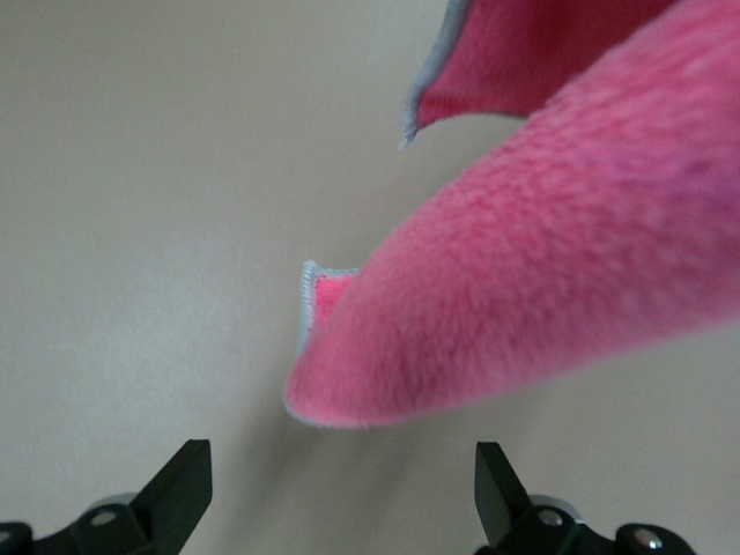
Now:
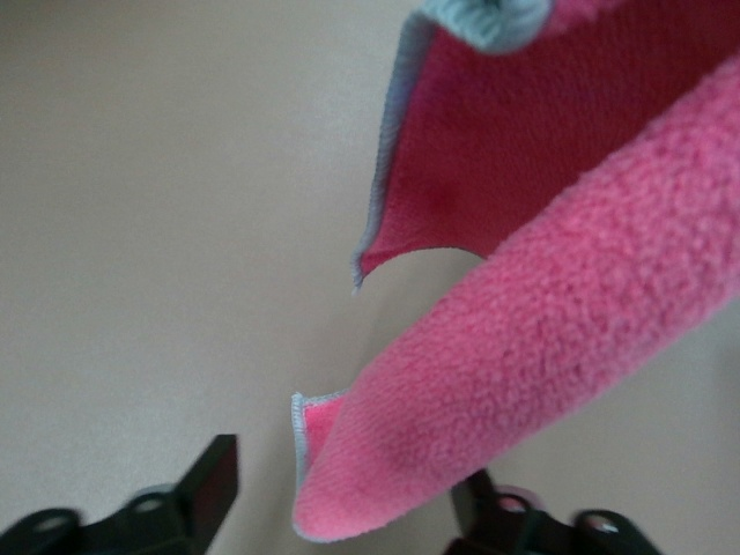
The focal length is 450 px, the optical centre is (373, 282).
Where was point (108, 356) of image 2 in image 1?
[131, 185]
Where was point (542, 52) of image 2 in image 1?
out of view
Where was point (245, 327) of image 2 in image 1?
[280, 179]
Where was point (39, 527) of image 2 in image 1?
on the gripper
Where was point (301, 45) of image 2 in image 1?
out of view
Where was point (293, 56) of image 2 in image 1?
out of view
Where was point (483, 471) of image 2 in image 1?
on the gripper
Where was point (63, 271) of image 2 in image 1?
[87, 83]
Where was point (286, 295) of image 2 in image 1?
[329, 150]
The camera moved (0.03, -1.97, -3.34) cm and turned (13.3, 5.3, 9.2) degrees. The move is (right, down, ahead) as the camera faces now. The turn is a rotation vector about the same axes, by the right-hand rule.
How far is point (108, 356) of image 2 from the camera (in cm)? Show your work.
Same point in image 1: (131, 185)
Lens distortion: small
With the camera's turn undone = (131, 185) rotated by (-13.3, -5.3, -9.2) degrees = (73, 333)
Parallax in x = 73 - 108 = -35 px
Pixels from centre = 73 - 373 = -300 px
Depth = (focal length * move right - pixels from centre * move ahead) / parallax = (450 * 0.03 - (-300) * (-3.34)) / (-35) = (13.5 - 1002) / (-35) = -988.5 / (-35) = 28.2 cm
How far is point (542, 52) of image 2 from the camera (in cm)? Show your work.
Same point in image 1: out of view, so can't triangulate
Estimated depth ~ 10.6 cm
